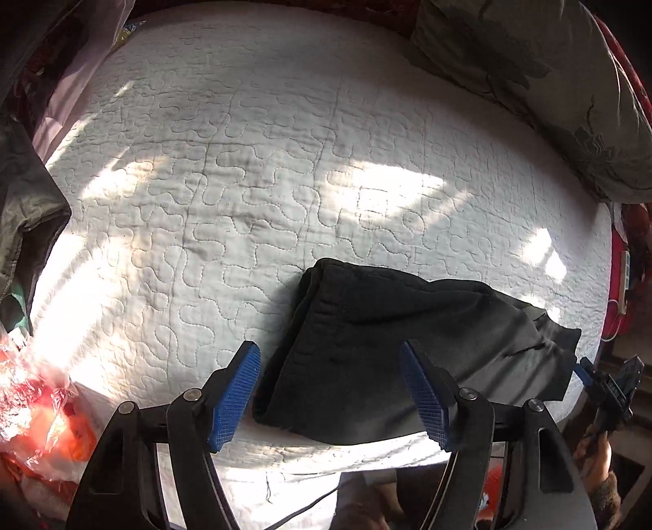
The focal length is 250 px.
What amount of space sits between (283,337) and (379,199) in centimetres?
18.8

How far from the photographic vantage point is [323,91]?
0.893 feet

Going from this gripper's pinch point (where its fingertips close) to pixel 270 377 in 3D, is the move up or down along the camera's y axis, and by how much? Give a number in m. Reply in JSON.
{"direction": "down", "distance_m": 0.069}

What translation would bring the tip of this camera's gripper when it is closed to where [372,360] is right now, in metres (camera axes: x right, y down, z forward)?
(0.047, 0.051, 0.118)

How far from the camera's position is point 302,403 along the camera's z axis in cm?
23.0

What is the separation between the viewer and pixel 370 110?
0.918 ft

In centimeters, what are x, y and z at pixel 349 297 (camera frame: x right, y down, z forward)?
(2.1, 2.0, 24.8)

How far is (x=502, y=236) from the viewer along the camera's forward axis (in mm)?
326

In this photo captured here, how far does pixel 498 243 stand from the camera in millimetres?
324

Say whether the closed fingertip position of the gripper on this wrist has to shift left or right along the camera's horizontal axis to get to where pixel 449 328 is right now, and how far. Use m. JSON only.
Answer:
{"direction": "right", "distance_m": 0.140}

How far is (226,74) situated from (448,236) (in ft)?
1.23

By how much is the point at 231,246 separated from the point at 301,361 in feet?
0.45

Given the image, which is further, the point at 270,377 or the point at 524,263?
the point at 524,263

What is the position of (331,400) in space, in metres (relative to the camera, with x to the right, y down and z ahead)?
(0.004, 0.124, 0.232)

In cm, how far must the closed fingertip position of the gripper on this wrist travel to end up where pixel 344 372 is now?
12.9

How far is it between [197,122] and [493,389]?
53.4cm

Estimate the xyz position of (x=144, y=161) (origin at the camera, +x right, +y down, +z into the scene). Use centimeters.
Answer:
(-22.4, -14.2, 22.3)

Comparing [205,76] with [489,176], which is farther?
[489,176]

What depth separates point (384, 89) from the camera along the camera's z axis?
280 mm

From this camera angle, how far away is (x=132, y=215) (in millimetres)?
226

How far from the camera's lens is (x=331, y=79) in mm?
273

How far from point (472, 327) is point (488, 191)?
0.22 metres

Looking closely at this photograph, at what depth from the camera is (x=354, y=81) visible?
0.899 ft

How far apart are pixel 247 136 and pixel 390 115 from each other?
0.19 m
